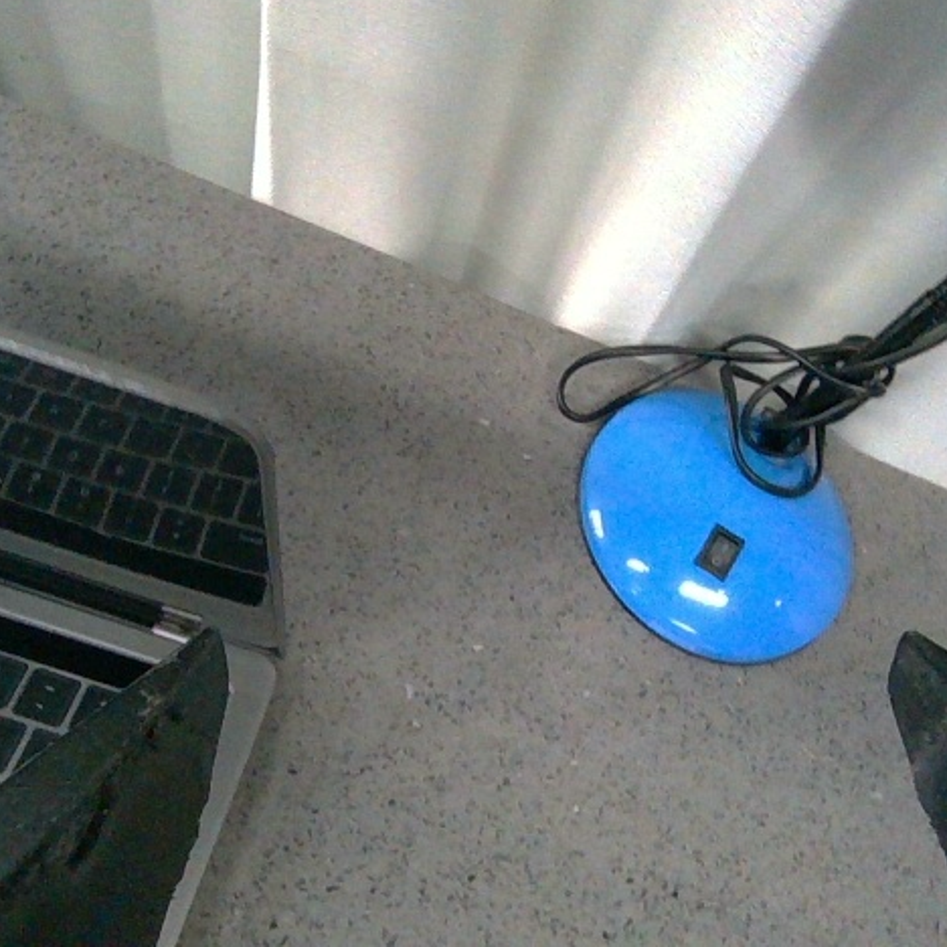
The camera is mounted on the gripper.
1. What's the horizontal offset of the blue-based desk lamp from the tool tip in this view?
[A] 0.09 m right
[B] 0.09 m left
A
2. Give the along-axis distance from the fingertip plane to the laptop.
[A] 0.63 m
[B] 1.27 m
[C] 0.31 m
[D] 0.15 m
D
3. sideways offset the laptop vs gripper
[A] 0.17 m left
[B] 0.17 m right
A
